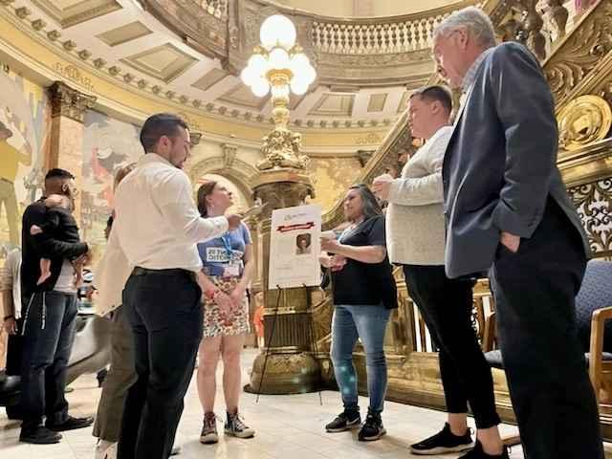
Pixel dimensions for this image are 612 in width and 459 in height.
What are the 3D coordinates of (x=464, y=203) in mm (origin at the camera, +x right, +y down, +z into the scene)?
(471, -78, 1428)

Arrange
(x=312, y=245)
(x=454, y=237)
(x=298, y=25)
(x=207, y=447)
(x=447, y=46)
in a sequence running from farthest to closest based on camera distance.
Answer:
(x=298, y=25), (x=312, y=245), (x=207, y=447), (x=447, y=46), (x=454, y=237)

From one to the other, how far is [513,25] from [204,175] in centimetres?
1021

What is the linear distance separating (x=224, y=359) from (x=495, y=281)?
6.95 feet

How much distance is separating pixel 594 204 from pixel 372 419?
5.82 feet

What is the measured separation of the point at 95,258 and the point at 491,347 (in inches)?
324

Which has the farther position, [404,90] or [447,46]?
[404,90]

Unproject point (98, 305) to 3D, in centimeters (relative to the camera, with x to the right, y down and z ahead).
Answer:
(-96, 35, 224)

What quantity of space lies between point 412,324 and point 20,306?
3298 mm

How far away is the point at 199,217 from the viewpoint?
200cm

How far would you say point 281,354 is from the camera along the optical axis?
468 cm

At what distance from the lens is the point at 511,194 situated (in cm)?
128

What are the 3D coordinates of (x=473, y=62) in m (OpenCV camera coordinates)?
(0.58, -0.58, 1.67)

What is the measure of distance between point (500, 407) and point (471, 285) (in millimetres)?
1250

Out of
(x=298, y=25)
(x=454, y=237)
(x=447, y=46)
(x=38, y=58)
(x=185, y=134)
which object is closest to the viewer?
(x=454, y=237)

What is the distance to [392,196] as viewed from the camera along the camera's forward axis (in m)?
2.29

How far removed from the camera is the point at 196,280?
202 centimetres

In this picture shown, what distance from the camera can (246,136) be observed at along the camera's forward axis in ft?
44.0

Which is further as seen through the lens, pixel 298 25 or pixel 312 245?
pixel 298 25

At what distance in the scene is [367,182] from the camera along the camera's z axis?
4.88 metres

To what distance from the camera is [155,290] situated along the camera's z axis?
1.88m

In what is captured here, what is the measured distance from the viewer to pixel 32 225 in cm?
341
